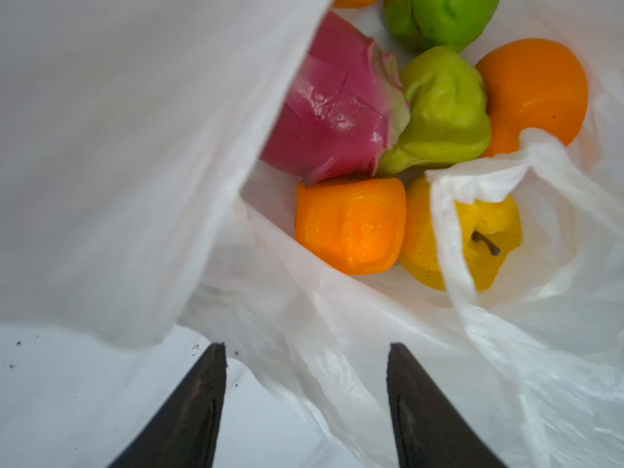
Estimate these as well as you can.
Prompt: Would the plastic bag at x=66, y=115 be cut away before the middle if you cropped the photo bit by bit from its left side?
A: yes B: no
Response: A

Prompt: Tapping the plastic bag at x=66, y=115 on its right edge sends it which way, away from the centre or toward the centre of the image?
A: away from the centre B: toward the centre
Response: A

